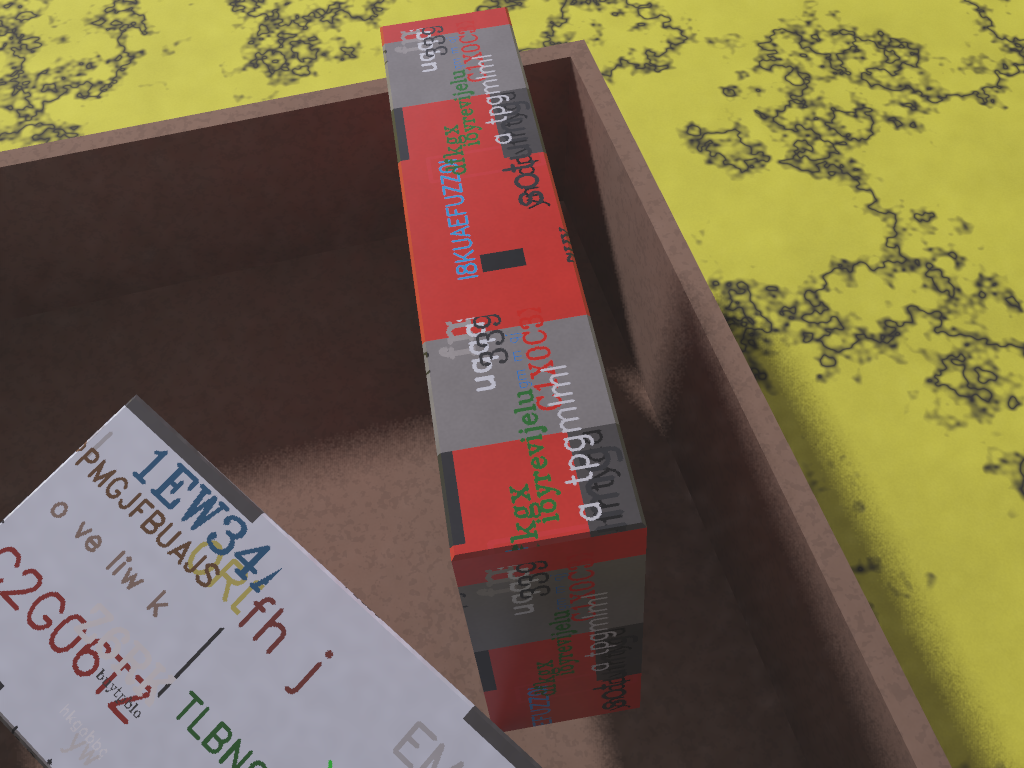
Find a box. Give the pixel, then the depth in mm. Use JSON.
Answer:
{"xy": [514, 384], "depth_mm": 227}

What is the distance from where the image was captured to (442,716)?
213mm

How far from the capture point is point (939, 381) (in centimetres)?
39.4

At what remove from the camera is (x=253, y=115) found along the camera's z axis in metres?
0.366

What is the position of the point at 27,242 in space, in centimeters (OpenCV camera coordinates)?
(-17.0, -5.0, 38.1)

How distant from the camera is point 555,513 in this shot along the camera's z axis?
0.678ft

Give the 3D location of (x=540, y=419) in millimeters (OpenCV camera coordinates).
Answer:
(6, 7, 221)

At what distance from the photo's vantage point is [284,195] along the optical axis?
39.7cm

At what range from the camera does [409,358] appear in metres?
0.397

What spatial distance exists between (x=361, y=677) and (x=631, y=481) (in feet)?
0.218

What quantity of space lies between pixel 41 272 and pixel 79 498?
19.2 cm

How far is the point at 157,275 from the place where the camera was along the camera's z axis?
41.1cm

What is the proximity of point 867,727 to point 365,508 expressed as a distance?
17.2 cm

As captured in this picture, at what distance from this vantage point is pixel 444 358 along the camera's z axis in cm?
23.3

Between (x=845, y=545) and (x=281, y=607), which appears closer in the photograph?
(x=281, y=607)

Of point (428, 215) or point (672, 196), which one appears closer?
point (428, 215)

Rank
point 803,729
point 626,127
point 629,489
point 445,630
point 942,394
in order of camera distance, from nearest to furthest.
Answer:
point 629,489 → point 803,729 → point 445,630 → point 626,127 → point 942,394

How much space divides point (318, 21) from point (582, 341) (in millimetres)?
340
